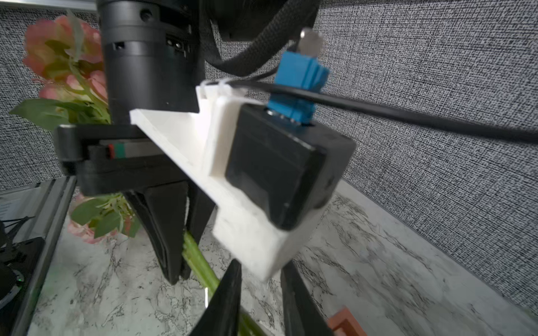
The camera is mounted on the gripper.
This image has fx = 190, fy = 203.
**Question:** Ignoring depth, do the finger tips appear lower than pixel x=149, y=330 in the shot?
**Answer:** no

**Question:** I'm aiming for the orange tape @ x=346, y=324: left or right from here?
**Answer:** right

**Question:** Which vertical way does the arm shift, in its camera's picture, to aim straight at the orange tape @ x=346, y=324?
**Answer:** down

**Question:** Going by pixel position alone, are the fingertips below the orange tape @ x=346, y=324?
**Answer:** no

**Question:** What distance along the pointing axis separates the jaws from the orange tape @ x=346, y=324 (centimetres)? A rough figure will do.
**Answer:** 8

